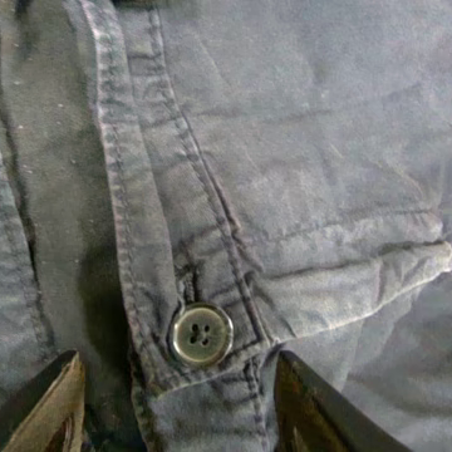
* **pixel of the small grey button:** 201,335
